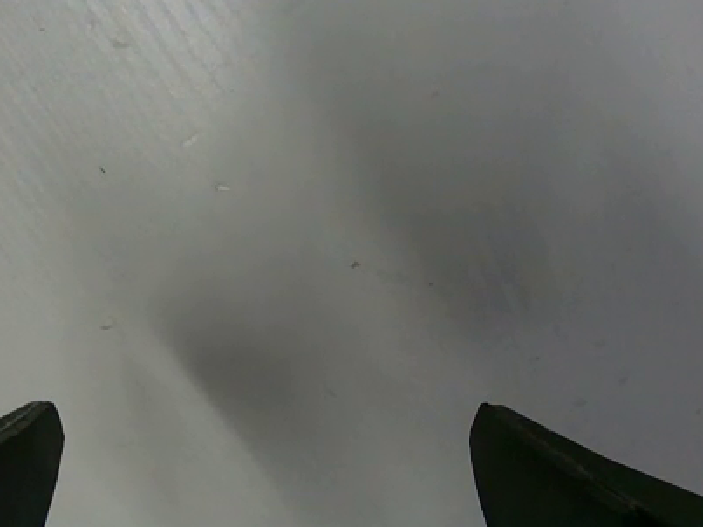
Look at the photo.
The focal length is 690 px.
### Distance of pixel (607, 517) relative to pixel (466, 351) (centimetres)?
About 7.9 centimetres, straight-line.

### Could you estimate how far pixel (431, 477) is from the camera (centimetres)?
Somewhere near 18.5 centimetres.

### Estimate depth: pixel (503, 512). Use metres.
Depth: 0.130 metres.

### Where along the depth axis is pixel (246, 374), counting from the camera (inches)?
Around 7.0 inches.

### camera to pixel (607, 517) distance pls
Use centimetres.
The camera is 9.1 centimetres from pixel (607, 517).

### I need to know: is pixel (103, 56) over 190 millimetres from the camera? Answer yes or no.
No

